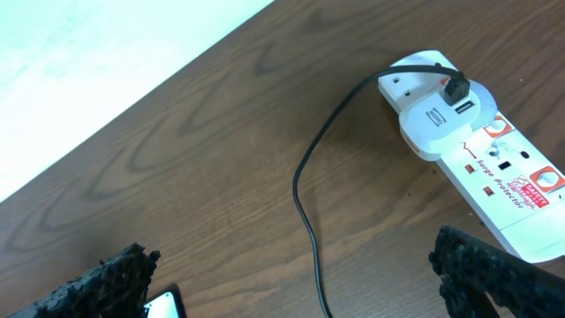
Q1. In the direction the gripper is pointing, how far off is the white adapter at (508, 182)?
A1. 0.130 m in the pointing direction.

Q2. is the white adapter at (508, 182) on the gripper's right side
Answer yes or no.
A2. Yes

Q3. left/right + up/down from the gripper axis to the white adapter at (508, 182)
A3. The gripper should go 0.184 m to the right and 0.042 m down.

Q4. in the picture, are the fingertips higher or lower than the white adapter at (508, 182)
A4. In the picture, the fingertips appear lower than the white adapter at (508, 182).

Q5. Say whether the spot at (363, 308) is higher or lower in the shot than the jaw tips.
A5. The spot at (363, 308) is lower in the shot.

